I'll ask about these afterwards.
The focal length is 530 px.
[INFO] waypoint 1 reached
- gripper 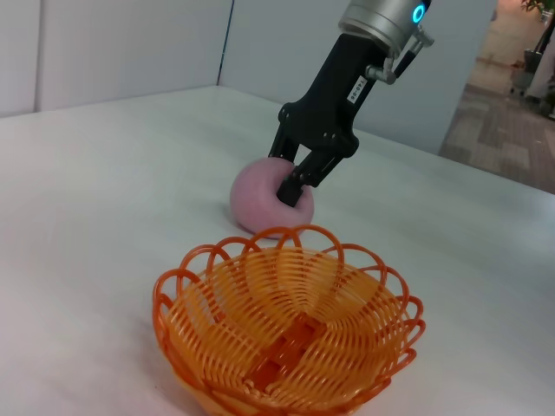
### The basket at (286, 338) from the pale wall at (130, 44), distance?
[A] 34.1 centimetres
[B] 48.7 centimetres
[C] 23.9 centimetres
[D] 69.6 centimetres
B

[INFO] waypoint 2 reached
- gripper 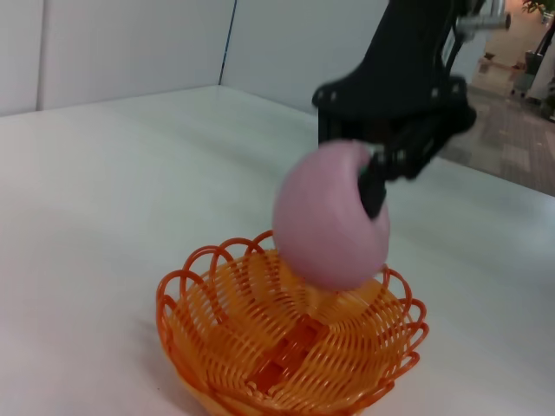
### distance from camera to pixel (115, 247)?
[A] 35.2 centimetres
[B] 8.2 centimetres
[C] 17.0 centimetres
A

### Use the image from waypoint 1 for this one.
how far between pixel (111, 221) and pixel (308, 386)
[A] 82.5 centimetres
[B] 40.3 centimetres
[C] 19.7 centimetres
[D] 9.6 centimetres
C

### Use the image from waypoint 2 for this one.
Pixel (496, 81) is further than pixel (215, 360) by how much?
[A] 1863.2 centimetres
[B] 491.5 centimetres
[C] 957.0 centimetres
B

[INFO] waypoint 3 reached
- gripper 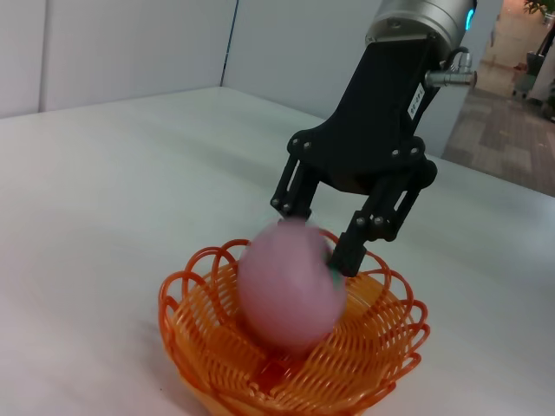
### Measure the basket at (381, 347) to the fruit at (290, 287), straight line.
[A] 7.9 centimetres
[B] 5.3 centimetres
A

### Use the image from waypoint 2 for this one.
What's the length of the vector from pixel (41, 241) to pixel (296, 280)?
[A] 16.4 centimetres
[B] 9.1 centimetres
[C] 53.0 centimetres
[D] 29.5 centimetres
A

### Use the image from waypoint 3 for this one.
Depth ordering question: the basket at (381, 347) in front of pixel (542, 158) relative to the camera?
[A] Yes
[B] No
A

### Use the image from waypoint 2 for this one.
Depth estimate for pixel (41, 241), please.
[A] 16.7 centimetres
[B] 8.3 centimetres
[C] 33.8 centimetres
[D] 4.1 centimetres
C

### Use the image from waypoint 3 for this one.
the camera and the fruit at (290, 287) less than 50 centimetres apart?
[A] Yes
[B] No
A

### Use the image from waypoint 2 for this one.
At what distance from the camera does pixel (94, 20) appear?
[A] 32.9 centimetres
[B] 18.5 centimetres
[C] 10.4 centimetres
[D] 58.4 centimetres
D

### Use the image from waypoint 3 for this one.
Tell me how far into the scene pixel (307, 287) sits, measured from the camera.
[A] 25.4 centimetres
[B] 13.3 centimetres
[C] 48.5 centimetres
A

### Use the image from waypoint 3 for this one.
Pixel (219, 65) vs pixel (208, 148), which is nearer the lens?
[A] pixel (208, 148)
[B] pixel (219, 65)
A

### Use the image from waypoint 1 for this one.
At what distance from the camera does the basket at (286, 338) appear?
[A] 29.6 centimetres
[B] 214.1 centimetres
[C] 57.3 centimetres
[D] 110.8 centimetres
A

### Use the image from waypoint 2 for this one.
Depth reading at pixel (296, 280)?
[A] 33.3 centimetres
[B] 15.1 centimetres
A

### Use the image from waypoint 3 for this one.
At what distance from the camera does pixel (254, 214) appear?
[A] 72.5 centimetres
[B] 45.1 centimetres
B

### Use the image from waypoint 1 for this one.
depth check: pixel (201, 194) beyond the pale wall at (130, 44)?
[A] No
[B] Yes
A

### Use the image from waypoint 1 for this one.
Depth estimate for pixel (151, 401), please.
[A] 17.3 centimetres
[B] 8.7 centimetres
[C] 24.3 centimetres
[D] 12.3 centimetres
C

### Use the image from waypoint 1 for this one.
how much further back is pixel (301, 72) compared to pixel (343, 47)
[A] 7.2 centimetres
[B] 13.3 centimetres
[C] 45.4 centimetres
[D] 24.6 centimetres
C

